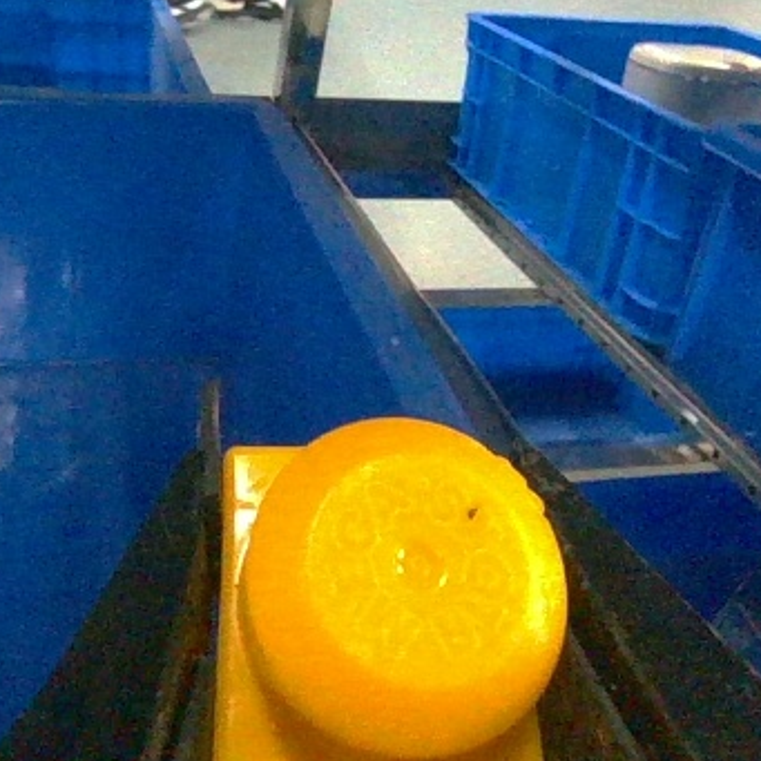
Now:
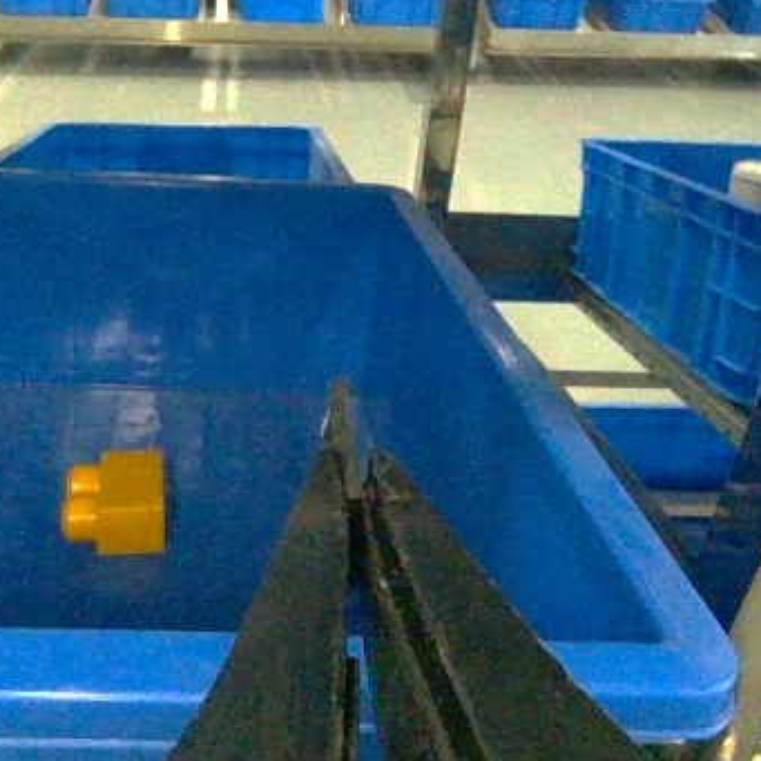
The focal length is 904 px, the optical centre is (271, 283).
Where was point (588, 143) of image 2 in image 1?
[474, 18]
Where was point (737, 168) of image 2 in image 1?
[633, 52]
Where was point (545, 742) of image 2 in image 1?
on the gripper
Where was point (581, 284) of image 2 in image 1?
[462, 181]
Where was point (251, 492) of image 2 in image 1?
[75, 526]
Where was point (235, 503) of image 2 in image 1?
[53, 546]
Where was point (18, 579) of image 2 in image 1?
out of view
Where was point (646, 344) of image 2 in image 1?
[536, 260]
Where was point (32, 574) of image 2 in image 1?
out of view
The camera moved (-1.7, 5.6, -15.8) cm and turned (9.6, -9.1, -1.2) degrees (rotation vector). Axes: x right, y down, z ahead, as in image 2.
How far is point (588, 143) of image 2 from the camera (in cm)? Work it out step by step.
Match in image 1: (474, 18)
Lens distortion: small
Corrected for the turn = (474, 18) rotated by (-9.6, 9.1, 1.2) degrees = (626, 173)
Disparity in x = 626 - 588 = 38 px
Pixels from centre = 626 - 271 = 355 px
Depth = (focal length * move right - pixels from centre * move ahead) / disparity = (904 * (-1.7) - 355 * (-15.8)) / 38 = (-1536.8 - (-5609)) / 38 = 4072.2 / 38 = 107.2 cm
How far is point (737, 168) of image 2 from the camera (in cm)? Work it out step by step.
Match in image 1: (633, 52)
Lens distortion: small
Corrected for the turn = (633, 52) rotated by (-9.6, 9.1, 1.2) degrees = (803, 206)
Disparity in x = 803 - 737 = 66 px
Pixels from centre = 803 - 271 = 532 px
Depth = (focal length * move right - pixels from centre * move ahead) / disparity = (904 * (-1.7) - 532 * (-15.8)) / 66 = (-1536.8 - (-8405.6)) / 66 = 6868.8 / 66 = 104.1 cm
